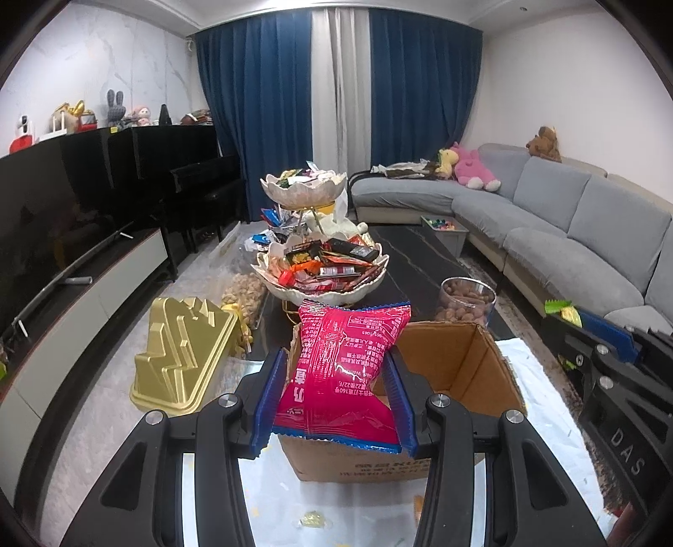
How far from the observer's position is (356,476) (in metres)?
0.232

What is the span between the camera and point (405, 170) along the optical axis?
189.2cm

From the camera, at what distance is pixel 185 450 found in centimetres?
6.1

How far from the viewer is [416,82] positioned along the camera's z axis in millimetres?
1898

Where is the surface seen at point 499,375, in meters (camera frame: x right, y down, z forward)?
(0.186, 0.101, 0.233)

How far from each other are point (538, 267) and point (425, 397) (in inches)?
45.00

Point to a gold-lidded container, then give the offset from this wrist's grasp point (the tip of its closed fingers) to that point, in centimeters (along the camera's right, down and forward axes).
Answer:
(180,349), offset (-19.5, 4.6, 15.0)

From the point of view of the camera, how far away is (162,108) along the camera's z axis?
52.06 inches

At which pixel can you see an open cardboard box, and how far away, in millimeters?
(466, 370), 316 millimeters

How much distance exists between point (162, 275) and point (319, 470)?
1.716 meters

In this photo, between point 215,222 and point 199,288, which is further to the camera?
point 215,222

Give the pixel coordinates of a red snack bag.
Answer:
(341,365)

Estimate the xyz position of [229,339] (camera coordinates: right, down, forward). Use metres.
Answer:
(-0.156, 0.080, 0.358)

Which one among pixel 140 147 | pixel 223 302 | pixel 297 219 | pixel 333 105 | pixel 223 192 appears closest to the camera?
pixel 223 302

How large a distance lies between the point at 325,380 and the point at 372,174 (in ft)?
7.277

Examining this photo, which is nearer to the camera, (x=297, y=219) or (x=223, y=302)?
(x=223, y=302)

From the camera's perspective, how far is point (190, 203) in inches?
67.12

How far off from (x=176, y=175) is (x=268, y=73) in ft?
4.986

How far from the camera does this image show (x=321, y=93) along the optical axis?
195.3cm

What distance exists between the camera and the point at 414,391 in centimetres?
8.2
